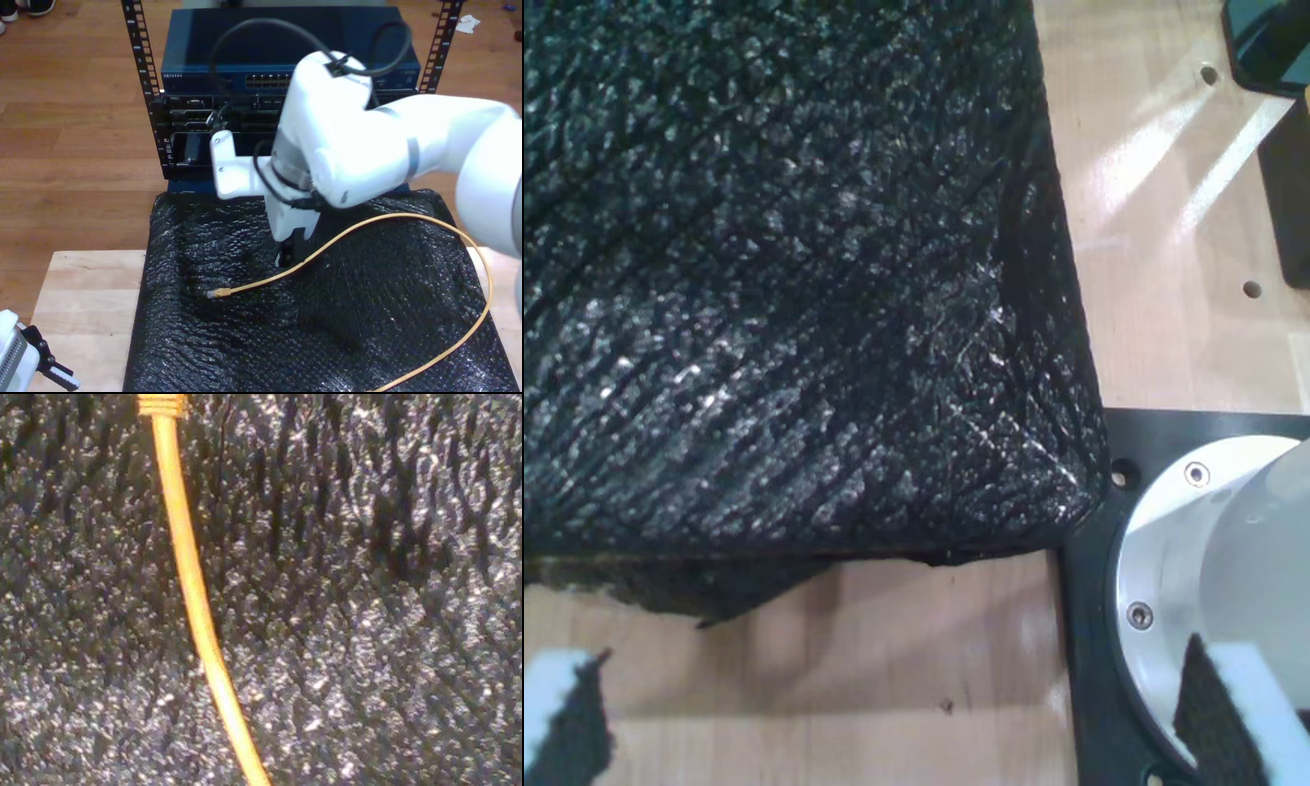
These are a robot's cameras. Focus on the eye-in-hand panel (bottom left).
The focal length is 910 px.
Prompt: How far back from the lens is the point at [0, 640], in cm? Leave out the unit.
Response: 25.5

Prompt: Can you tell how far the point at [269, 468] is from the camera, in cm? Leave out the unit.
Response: 25.7

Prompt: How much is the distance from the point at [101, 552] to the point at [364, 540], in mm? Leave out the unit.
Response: 75

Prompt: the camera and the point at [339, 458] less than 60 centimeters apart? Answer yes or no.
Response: Yes.

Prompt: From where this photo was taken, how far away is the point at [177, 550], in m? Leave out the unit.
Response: 0.258

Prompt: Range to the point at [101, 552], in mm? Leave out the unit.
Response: 255

